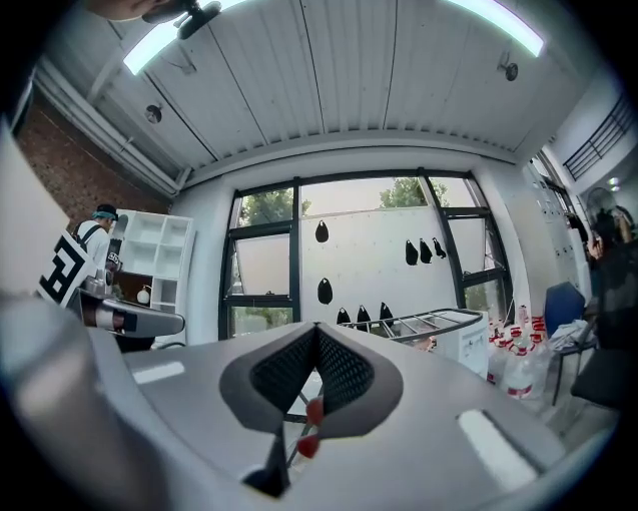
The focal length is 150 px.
[INFO] the surface at (352, 302) camera distance: 1.4 meters
[INFO] closer: the surface at (379, 196) or the surface at (207, 319): the surface at (207, 319)
[INFO] viewer distance to the surface at (363, 276): 1.5 meters
[INFO] the surface at (372, 221) observed depth: 1.6 meters
[INFO] sensor-to-surface at (442, 310) distance: 0.8 meters
[INFO] the surface at (352, 302) / the surface at (442, 310) distance: 0.8 meters
